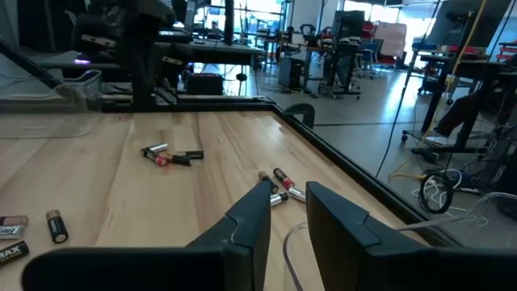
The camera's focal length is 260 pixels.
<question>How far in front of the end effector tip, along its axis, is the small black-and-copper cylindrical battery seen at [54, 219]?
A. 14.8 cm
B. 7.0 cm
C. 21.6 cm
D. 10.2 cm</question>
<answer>A</answer>
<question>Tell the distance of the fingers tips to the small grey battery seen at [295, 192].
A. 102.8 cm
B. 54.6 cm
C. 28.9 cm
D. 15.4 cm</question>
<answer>C</answer>
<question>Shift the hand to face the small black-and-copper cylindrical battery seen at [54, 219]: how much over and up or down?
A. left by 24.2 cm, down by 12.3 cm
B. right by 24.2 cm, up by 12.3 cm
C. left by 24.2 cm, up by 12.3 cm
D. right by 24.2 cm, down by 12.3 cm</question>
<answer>A</answer>
